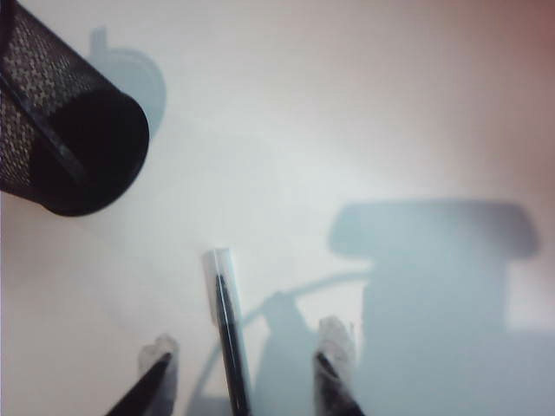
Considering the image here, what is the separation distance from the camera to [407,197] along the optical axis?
192 mm

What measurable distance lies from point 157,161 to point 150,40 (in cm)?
9.2

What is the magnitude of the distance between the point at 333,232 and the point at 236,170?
6.6 cm

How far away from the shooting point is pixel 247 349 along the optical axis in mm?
190

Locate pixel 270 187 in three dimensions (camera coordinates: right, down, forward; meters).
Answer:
(-0.007, -0.010, 0.212)

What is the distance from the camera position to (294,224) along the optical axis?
202 mm

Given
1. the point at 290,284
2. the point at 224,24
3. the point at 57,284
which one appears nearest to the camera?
the point at 290,284

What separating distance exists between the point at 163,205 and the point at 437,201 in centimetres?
14.6

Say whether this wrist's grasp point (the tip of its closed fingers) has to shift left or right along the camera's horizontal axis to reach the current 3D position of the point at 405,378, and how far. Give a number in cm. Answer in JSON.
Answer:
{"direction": "right", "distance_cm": 6.1}

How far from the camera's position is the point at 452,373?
0.542 feet

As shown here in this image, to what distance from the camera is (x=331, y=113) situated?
0.710ft

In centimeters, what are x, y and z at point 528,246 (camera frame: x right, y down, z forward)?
(10.7, 1.7, 17.2)

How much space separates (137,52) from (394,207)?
0.652ft

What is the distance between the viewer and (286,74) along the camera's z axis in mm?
231

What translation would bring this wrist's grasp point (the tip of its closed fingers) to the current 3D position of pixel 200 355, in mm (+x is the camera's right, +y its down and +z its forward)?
(-31, 36, 99)

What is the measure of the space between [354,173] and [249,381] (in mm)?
113

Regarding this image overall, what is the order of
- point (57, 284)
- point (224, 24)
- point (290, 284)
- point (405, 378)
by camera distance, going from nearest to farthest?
1. point (405, 378)
2. point (290, 284)
3. point (57, 284)
4. point (224, 24)

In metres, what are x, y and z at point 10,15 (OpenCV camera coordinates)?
(-0.109, -0.077, 0.157)

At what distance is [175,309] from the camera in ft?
0.672

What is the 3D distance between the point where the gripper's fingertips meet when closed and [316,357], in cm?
9.4

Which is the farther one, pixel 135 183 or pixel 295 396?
pixel 135 183

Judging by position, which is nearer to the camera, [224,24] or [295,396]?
[295,396]

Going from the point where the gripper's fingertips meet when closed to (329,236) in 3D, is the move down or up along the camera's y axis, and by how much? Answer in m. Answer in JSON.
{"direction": "up", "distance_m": 0.023}

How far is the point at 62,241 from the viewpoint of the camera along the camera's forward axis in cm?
23.6

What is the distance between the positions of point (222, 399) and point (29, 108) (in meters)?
0.157

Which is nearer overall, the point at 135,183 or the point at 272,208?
the point at 272,208

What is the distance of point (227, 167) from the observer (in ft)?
0.729
